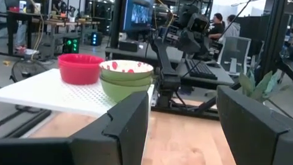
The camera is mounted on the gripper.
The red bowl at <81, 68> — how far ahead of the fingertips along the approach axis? 0.363 m in the pointing direction.
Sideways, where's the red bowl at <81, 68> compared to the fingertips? Probably 0.214 m to the left.
